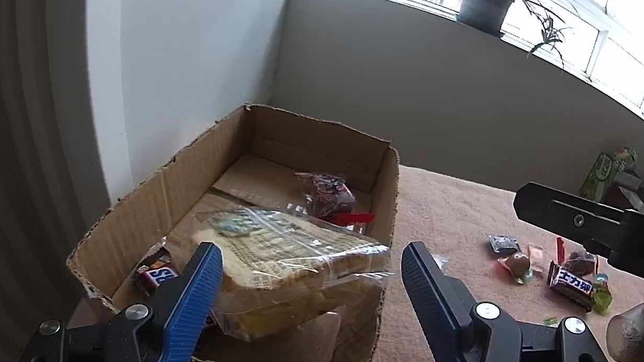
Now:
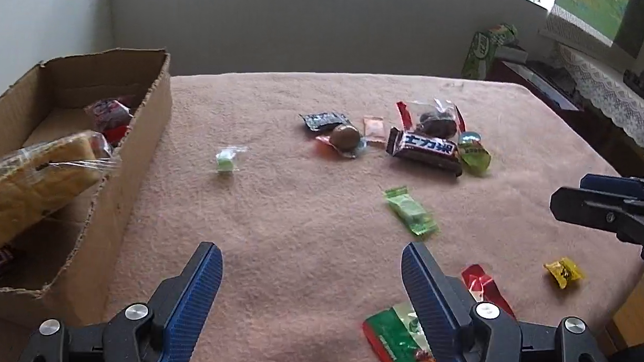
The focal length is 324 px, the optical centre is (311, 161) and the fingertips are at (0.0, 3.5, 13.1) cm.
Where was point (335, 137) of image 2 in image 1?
[512, 263]
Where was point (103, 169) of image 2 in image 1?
[383, 279]
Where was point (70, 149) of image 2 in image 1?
[364, 260]
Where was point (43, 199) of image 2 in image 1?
[324, 300]
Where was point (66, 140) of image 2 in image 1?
[348, 241]
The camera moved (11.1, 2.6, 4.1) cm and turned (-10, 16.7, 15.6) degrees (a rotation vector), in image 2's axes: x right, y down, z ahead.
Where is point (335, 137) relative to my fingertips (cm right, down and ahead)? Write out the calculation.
Same point in image 1: (512, 263)
Lens distortion: too large to triangulate
Depth ≈ 29.4 cm
Right of the camera = (x - centre x) × depth / focal length = (335 - 311) × 29.4 / 324 = 2.2 cm
Down from the camera = (y - centre y) × depth / focal length = (137 - 161) × 29.4 / 324 = -2.2 cm
From the fingertips = (right, down, depth) - fingertips = (2.2, -2.2, 29.4) - (0.0, 3.5, 13.1) = (2.2, -5.7, 16.3) cm
Between the fingers? no
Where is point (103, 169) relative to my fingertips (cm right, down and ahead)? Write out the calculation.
Same point in image 1: (383, 279)
Lens distortion: too large to triangulate
Depth ≈ 14.6 cm
Right of the camera ≈ -11.0 cm
Down from the camera ≈ 0.4 cm
From the fingertips = (right, down, depth) - fingertips = (-11.0, 0.4, 14.6) - (0.0, 3.5, 13.1) = (-11.0, -3.1, 1.5) cm
Between the fingers? no
